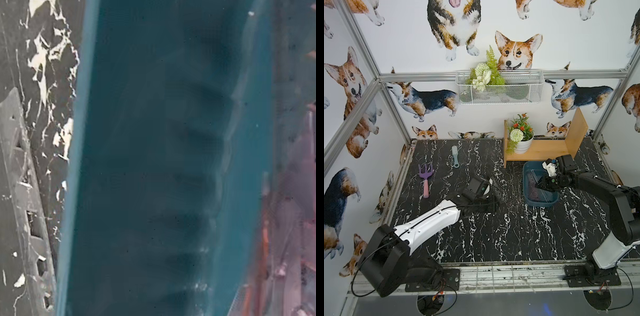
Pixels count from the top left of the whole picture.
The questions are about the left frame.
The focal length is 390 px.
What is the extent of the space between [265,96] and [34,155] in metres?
0.170

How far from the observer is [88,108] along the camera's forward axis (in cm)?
11.9

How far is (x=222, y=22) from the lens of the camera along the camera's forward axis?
14.6 cm

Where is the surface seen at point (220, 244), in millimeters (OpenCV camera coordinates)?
(26, 34, 156)

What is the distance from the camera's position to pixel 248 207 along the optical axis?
150 millimetres

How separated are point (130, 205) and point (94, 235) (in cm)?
1.6

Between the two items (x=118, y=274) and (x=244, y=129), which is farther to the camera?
(x=244, y=129)

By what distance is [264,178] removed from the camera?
147 mm

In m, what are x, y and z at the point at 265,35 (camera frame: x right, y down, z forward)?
(0.042, -0.042, 0.150)

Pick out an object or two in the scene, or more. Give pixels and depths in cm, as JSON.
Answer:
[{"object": "storage box", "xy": [140, 117], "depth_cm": 13.1}]

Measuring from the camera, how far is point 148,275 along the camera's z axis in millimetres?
142

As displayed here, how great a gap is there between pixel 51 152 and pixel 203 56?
142 mm

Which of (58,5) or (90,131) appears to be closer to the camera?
(90,131)

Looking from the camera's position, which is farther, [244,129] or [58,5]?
[58,5]

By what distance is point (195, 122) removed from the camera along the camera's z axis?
0.482 ft

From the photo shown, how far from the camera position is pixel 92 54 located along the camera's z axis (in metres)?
0.118

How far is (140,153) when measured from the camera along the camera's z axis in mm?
133

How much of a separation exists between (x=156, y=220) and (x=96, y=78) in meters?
0.050
